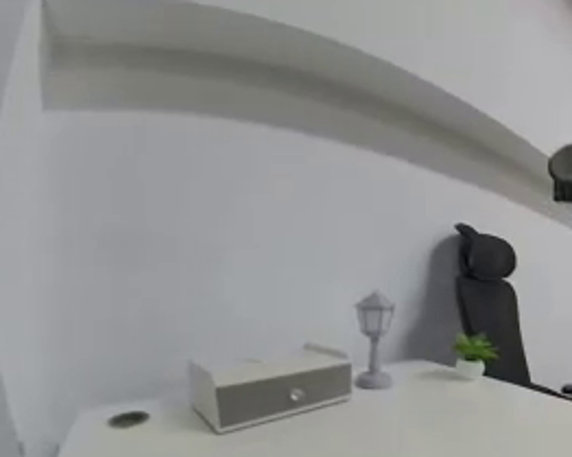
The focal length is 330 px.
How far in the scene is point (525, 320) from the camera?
3.902 ft

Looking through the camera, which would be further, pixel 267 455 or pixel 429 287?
pixel 429 287

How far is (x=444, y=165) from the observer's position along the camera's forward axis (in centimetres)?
105.7

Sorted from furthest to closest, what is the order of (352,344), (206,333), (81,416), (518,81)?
1. (518,81)
2. (352,344)
3. (206,333)
4. (81,416)

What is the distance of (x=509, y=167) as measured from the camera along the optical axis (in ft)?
4.103

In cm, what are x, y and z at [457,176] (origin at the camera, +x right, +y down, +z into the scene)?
(57.3, -20.9, 108.4)

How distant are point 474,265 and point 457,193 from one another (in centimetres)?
31.8

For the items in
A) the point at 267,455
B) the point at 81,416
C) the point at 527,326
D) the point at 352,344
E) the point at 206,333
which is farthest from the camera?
the point at 527,326

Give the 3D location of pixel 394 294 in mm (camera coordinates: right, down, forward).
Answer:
(303, 174, 888)

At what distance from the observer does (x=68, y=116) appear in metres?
0.641

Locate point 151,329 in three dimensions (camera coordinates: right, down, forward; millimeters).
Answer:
(-273, 185, 628)

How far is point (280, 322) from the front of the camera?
739mm

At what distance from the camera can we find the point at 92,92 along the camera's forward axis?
0.667 metres

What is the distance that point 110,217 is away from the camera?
641mm

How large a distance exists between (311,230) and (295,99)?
331 mm

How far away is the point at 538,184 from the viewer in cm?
136.1

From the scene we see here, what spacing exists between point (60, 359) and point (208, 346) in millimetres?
295

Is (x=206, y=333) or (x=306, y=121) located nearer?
(x=206, y=333)

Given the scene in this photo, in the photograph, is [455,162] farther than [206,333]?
Yes

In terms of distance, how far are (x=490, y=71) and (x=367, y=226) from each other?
0.692 metres

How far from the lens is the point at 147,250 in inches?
25.86

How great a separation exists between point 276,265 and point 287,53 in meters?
0.487

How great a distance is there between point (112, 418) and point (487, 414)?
0.620 metres
